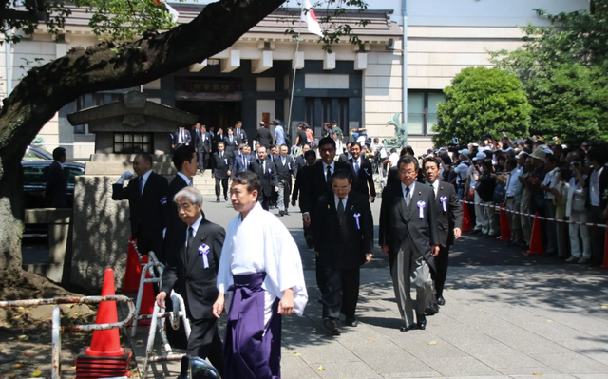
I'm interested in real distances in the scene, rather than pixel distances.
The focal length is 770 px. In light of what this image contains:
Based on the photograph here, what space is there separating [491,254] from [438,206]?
5085mm

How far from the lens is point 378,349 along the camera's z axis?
25.0 feet

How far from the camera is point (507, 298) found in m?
10.0

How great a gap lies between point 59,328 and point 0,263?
12.6 ft

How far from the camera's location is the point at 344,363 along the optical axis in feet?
23.4

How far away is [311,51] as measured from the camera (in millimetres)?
32469

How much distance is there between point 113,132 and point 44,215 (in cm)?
151

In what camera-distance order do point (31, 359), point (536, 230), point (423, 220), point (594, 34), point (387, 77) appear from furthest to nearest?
point (387, 77) → point (594, 34) → point (536, 230) → point (423, 220) → point (31, 359)

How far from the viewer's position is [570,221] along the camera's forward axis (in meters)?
12.9

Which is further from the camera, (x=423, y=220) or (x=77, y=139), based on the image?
(x=77, y=139)

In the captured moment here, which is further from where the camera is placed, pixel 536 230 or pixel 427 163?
pixel 536 230

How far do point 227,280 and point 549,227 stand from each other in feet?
31.5

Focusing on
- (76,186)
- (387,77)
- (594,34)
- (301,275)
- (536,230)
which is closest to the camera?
(301,275)

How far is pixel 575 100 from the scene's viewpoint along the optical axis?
23.6 meters

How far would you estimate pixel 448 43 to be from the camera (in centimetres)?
3334

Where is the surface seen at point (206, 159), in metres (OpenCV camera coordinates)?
(-3.63, -1.13, 28.66)

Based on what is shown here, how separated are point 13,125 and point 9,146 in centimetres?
25

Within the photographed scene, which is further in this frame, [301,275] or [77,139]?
[77,139]

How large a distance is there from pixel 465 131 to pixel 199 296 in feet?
78.3

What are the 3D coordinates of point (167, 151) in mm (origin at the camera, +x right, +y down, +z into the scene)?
(-1952, -544, 11000)

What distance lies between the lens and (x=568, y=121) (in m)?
23.7

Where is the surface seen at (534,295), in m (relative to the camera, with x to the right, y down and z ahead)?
(3.06, 1.41, 10.20)

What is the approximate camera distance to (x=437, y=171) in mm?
9625
